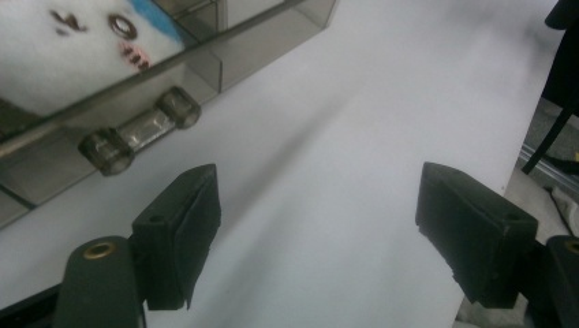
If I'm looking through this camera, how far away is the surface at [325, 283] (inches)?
6.4 in.
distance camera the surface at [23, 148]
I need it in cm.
7.2 cm.
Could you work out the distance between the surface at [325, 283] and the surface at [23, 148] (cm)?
14.3 cm.
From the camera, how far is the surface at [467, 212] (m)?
0.075 m.
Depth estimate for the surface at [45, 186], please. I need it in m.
0.086 m.
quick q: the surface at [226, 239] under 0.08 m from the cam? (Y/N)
N.
